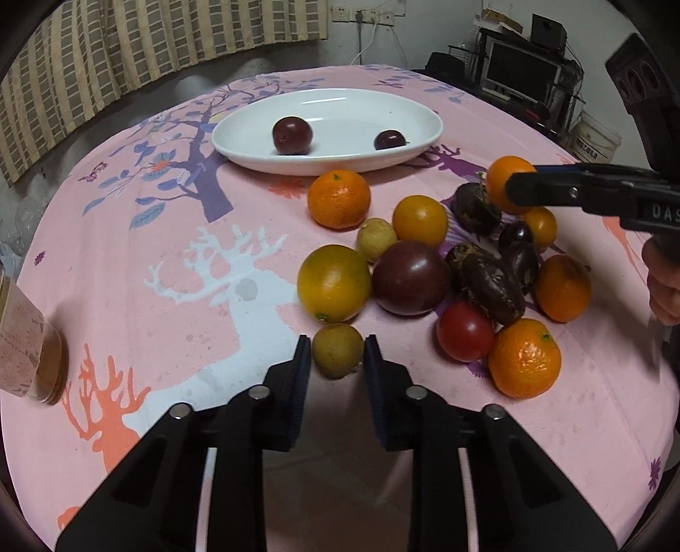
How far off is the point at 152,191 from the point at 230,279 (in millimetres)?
178

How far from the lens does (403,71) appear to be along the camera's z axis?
0.523 m

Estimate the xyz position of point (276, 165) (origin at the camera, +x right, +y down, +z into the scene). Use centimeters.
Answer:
(-4.6, -8.6, 18.2)

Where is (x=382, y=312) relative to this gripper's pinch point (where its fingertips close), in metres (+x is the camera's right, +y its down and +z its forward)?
(0.026, -0.016, 0.012)

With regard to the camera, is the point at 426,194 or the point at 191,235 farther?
the point at 426,194

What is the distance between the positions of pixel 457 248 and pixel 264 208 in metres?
0.141

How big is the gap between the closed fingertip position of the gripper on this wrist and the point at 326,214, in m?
0.084

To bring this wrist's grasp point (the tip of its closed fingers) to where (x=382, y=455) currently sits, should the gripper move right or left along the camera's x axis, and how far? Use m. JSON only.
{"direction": "right", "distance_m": 0.021}

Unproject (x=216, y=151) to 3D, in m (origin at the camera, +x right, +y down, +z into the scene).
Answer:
(-0.138, -0.147, 0.253)

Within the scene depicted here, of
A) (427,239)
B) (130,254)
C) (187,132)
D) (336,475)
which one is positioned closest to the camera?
(336,475)

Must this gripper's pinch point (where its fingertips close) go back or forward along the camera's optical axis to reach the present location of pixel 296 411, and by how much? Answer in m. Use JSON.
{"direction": "back", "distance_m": 0.050}

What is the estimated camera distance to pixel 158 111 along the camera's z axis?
2.176ft

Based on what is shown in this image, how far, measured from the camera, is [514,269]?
12.8cm

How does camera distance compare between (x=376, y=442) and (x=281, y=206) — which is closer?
(x=376, y=442)

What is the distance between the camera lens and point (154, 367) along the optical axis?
0.118 metres

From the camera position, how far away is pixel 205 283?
0.502 ft

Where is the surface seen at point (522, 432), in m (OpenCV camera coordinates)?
(0.055, 0.045, 0.053)

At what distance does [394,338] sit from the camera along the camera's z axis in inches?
5.25

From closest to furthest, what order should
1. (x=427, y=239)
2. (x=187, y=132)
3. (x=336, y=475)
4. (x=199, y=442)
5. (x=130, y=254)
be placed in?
(x=199, y=442), (x=336, y=475), (x=427, y=239), (x=130, y=254), (x=187, y=132)

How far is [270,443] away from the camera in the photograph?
0.216 ft

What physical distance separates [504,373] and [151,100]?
1.166 metres

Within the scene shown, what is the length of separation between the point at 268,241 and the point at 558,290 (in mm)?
192

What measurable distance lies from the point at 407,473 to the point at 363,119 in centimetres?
36.5

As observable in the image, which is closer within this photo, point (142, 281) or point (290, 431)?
point (290, 431)

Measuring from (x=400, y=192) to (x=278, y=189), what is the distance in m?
0.100

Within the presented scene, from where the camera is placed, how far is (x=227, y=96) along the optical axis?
406mm

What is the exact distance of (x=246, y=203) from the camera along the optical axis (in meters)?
0.195
